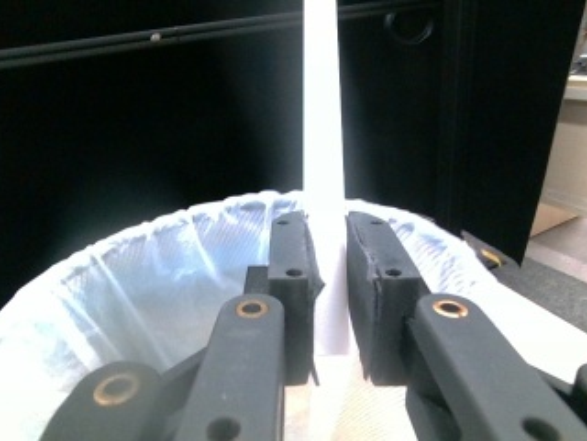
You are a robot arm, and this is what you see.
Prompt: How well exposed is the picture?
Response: It is unevenly exposed, with a washed-out bright strip in the middle and very dark areas behind it.

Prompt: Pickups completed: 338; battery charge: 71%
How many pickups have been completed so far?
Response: So far, 338 pickups have been completed.

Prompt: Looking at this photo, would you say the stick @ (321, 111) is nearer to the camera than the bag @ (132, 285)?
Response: Yes

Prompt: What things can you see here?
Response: I can see dark gripper fingers, a long white strip, a bin-like container with a translucent liner, a black panel behind it and some grey floor.

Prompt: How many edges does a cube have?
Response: A cube has 12 edges.

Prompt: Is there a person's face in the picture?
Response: No, there isn't.

